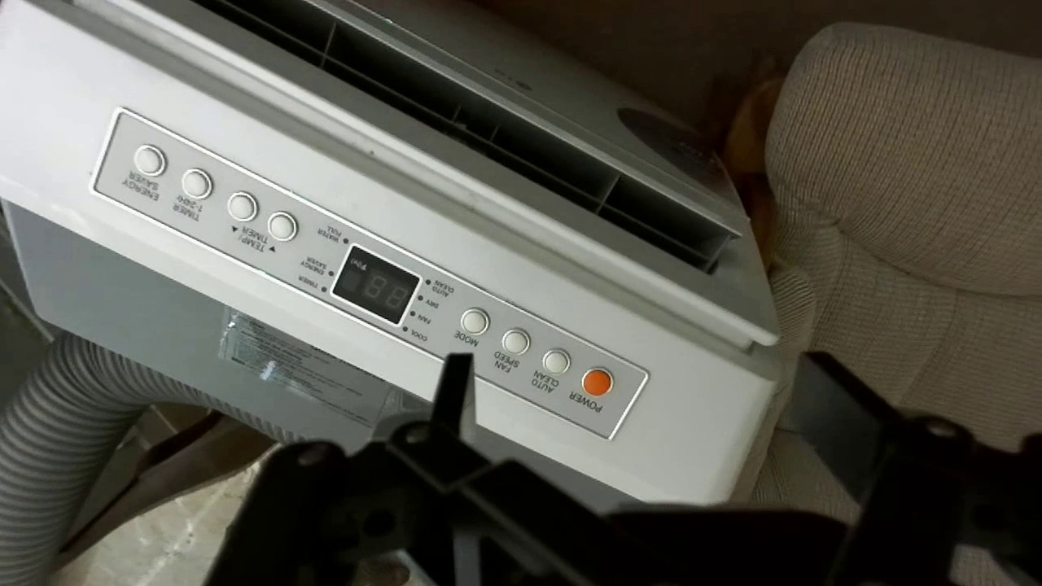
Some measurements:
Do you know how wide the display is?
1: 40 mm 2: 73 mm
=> 1
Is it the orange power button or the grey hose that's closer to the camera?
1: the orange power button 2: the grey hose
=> 1
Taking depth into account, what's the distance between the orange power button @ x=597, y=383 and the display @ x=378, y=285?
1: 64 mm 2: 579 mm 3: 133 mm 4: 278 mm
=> 3
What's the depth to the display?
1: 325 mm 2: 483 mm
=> 1
